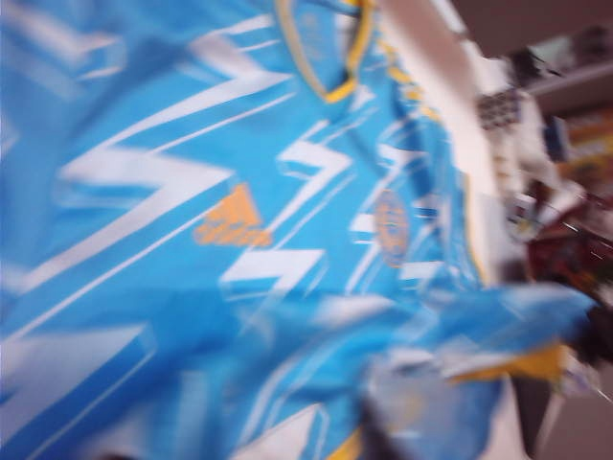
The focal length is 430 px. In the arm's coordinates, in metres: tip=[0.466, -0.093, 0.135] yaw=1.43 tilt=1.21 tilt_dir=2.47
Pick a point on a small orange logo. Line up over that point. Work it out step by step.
Small orange logo: pixel (232, 218)
Spot straight below the gripper: (69, 409)
Gap right in the image ≈ 0.060 m
Gap up in the image ≈ 0.094 m
Image right, in the arm's axes = (cos(yaw), sin(yaw)) = (cos(1.43), sin(1.43)) = (0.140, 0.990)
Image up, in the arm's axes = (-sin(yaw), cos(yaw)) = (-0.990, 0.140)
Move = gap right × image right + gap up × image up = 0.060 × (0.140, 0.990) + 0.094 × (-0.990, 0.140) = (-0.085, 0.073) m
New position = tip + move = (0.466, -0.093) + (-0.085, 0.073) = (0.381, -0.020) m
Distance to move = √((-0.085)² + 0.073²) = 0.112 m
Lined up before moving (within 0.02 m)? 0.112 ≥ 0.02, so no
